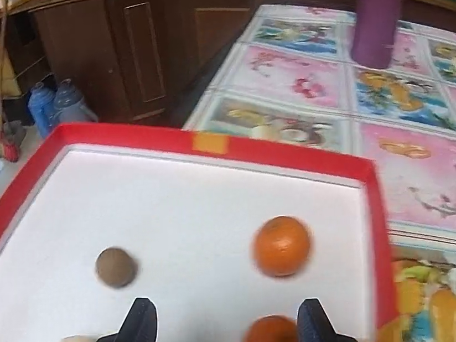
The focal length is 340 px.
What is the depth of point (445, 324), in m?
0.178
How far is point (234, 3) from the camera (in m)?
1.150
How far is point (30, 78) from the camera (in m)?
1.659
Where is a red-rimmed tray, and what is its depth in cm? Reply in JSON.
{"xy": [5, 197], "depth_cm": 21.0}
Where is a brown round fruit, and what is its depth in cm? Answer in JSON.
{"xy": [116, 266], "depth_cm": 18.5}
